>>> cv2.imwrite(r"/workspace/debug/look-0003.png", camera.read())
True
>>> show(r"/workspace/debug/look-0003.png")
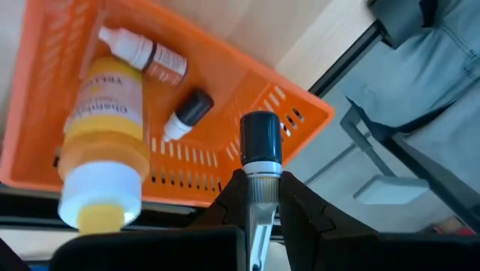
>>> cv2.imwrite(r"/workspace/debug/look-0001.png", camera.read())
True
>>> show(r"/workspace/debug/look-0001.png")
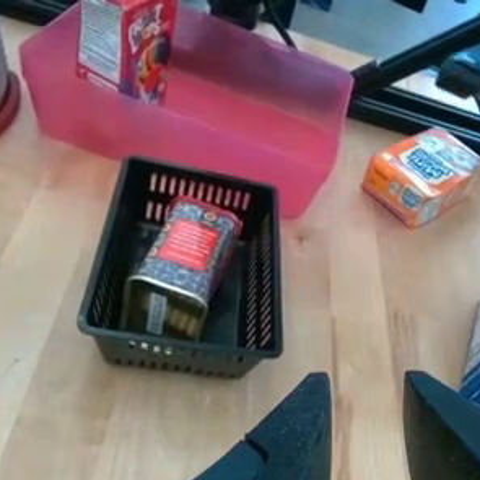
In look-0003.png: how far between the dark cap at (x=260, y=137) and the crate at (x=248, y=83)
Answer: 91 millimeters
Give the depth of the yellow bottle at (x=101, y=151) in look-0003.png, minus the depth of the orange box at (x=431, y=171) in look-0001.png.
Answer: -404 millimeters
